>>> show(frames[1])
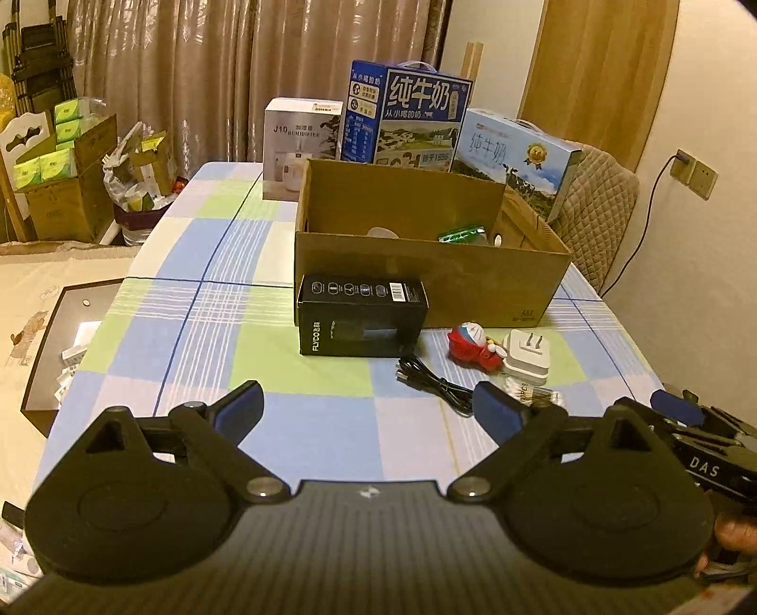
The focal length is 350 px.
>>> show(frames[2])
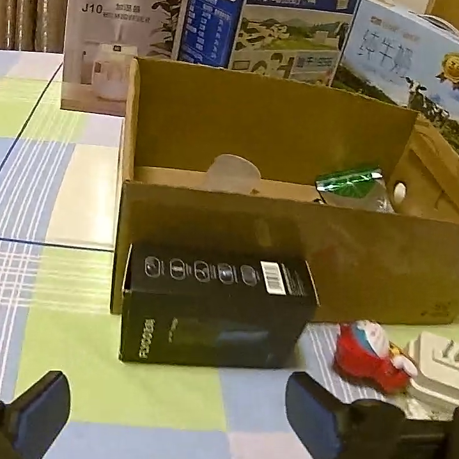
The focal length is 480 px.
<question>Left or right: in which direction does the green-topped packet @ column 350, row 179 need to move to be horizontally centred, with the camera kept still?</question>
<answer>Left</answer>
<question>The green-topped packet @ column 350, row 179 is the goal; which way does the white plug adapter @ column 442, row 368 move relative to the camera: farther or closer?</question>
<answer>Farther</answer>
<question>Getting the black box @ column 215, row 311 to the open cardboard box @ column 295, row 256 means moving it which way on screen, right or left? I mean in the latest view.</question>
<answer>Right</answer>
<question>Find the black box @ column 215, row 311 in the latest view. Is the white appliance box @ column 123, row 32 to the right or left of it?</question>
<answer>Left</answer>
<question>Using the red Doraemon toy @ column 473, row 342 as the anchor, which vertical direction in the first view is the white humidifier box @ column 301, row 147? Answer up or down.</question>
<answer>Up</answer>
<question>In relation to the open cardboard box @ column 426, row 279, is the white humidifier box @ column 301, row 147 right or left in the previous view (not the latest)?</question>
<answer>Left</answer>
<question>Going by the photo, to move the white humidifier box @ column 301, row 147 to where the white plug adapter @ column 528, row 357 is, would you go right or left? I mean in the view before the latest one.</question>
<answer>Right</answer>
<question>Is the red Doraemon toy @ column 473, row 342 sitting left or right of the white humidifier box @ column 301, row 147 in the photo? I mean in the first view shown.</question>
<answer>Right</answer>
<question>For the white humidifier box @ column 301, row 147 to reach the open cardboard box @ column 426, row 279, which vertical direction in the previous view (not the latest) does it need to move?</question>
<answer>Down</answer>
